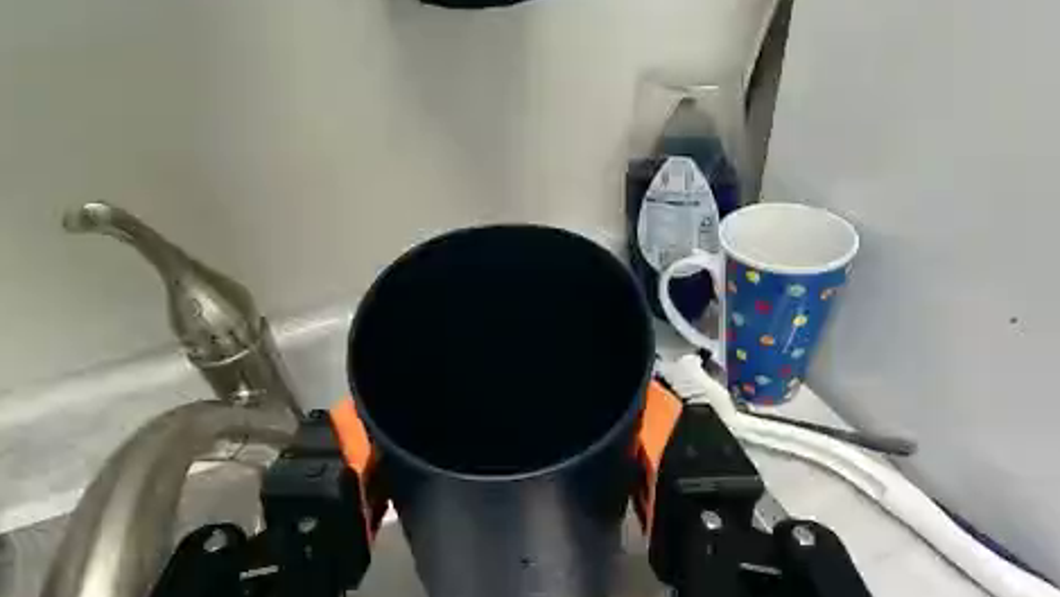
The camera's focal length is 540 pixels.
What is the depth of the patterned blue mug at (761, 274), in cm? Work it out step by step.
Actual span ≈ 10.6 cm
Edges: (719, 226), (819, 340)
Apparent span = sqrt((819 - 719)^2 + (340 - 226)^2) = 152 px
Depth = focal length * actual span / apparent span = 540 * 10.6 / 152 = 37.7 cm
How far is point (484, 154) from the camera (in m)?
0.423
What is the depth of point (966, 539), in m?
0.307
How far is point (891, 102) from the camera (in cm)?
31.5
